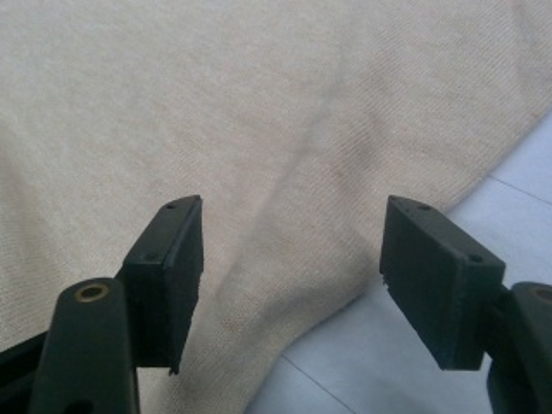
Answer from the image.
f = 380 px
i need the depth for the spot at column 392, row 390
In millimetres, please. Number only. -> 117
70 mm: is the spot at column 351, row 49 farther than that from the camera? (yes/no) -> yes
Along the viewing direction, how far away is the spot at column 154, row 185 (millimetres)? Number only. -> 152
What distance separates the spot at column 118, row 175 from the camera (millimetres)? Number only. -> 157
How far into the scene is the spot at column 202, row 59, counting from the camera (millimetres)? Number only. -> 176
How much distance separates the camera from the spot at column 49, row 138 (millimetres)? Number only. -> 169
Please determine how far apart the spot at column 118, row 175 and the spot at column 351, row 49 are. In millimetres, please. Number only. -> 114
